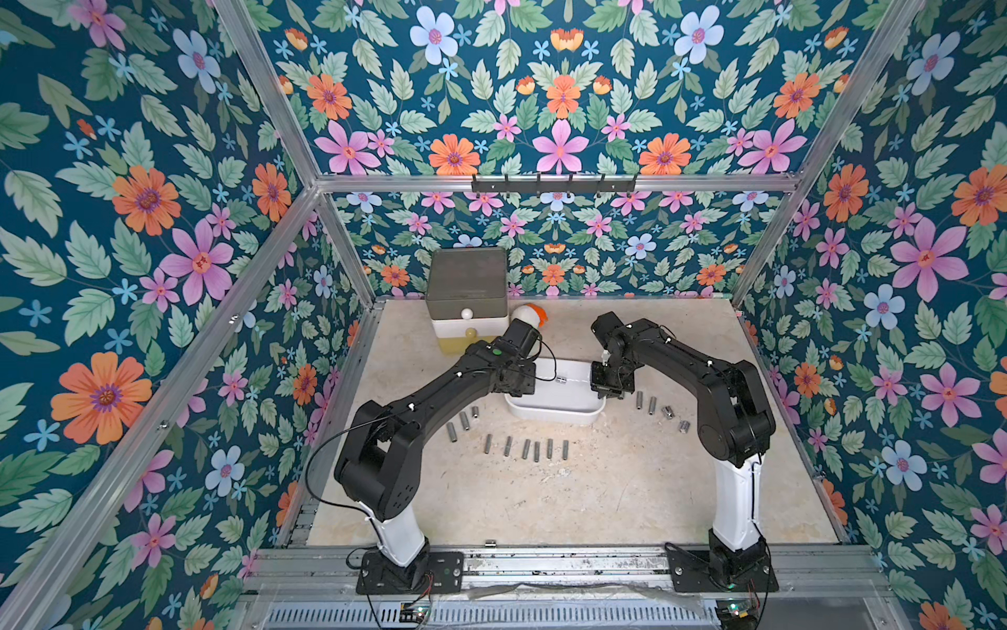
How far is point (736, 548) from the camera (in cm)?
63.4
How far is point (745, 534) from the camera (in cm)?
62.9
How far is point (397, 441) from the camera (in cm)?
45.9
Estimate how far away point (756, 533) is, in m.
0.64
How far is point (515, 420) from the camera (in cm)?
95.8
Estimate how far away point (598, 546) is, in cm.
80.3
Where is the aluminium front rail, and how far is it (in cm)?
(578, 588), 73.5 cm
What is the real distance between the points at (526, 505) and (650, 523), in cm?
26.6
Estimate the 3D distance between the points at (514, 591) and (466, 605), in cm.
9.1
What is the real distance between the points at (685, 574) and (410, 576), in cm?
51.8
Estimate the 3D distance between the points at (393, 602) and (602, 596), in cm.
39.7
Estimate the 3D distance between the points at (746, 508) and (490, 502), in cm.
50.2
